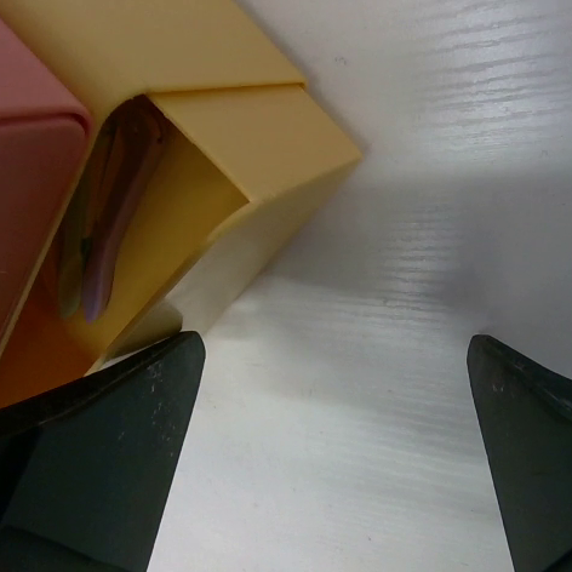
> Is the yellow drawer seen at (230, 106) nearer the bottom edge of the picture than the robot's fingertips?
No.
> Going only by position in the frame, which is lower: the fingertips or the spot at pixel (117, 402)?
The spot at pixel (117, 402) is lower in the frame.
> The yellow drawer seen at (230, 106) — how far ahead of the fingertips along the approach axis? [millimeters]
About 13 millimeters, forward only.
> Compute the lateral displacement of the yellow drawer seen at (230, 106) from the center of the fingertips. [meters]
Estimate: 0.021 meters left.
